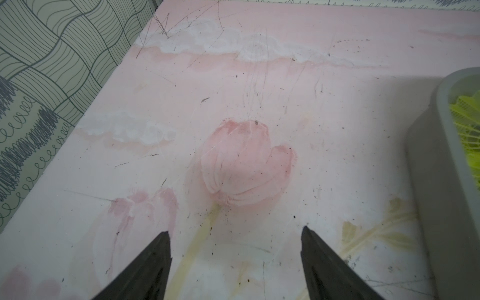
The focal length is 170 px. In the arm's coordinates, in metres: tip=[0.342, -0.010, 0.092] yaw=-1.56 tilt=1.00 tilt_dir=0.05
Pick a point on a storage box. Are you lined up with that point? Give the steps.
Storage box: pixel (428, 181)
Spot straight below the gripper: (241, 245)
Offset right in the picture ≈ 0.165 m
Offset up in the picture ≈ 0.044 m
Picture right, in the arm's axes = (cos(yaw), sin(yaw)) = (cos(-1.56), sin(-1.56)) = (0.011, -1.000)
Picture up, in the arm's axes = (-sin(yaw), cos(yaw)) = (1.000, 0.011)
Move = offset right × picture right + offset up × picture up = 0.165 × (0.011, -1.000) + 0.044 × (1.000, 0.011) = (0.046, -0.165) m
Goal = tip + move = (0.342, -0.010) + (0.046, -0.165) = (0.388, -0.175) m
Length of the move = √(0.046² + (-0.165)²) = 0.171 m
Lined up (within 0.02 m)? 0.171 ≥ 0.02, so no
